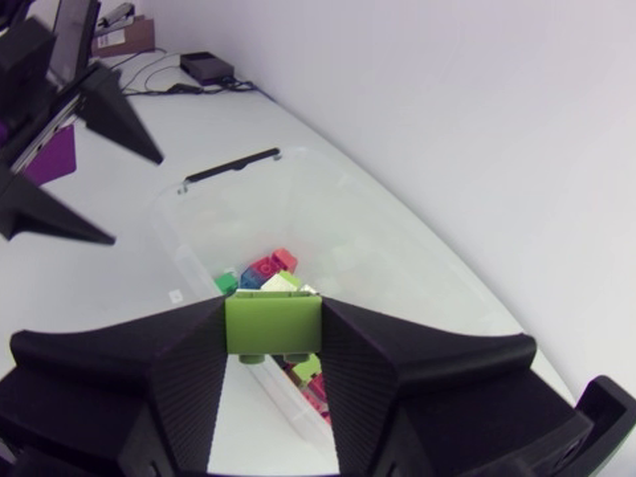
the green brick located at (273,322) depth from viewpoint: 8.7 cm
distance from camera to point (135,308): 33.1 cm
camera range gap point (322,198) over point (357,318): 26.2 cm
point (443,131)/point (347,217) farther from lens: point (443,131)
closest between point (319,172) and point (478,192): point (319,172)
